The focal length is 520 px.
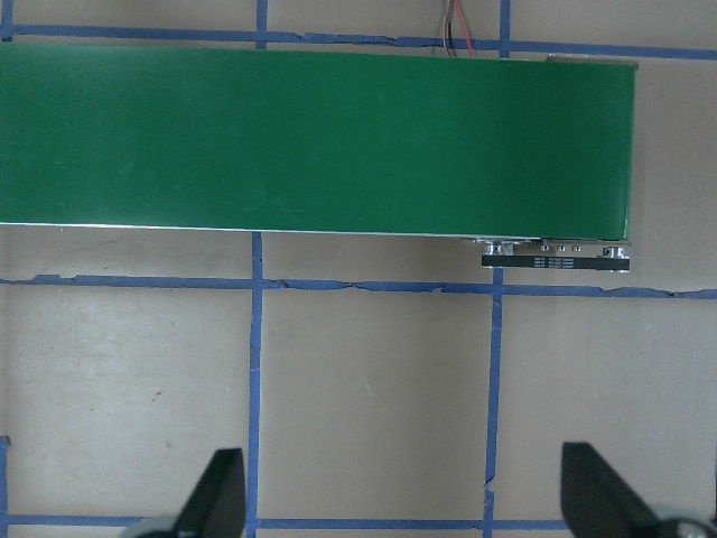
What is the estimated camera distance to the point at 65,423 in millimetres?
512

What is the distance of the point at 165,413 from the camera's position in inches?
20.28

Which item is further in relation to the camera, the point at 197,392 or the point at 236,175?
the point at 197,392

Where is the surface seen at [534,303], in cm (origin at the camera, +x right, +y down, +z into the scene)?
(17.3, 3.5, 52.2)

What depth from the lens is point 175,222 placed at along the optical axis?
43.2cm

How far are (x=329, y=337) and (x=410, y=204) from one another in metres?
0.163

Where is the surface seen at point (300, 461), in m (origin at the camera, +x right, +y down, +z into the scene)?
(-0.063, 0.194, 0.521)

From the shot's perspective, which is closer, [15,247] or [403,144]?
[403,144]

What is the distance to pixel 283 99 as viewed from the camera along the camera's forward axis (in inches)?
17.08

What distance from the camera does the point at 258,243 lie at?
0.511 meters

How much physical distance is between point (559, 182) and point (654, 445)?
0.301 meters

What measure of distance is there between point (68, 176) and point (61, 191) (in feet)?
0.045

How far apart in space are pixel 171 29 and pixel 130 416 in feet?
1.245

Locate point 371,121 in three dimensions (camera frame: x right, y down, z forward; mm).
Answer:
(7, -123, 437)

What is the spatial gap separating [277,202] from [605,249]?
0.947 feet

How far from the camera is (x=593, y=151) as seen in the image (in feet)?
1.455

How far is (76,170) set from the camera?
429 mm

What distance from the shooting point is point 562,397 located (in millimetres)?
526

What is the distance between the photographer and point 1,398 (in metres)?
0.509

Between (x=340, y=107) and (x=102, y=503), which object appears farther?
(x=102, y=503)

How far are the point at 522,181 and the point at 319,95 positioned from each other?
0.186 meters
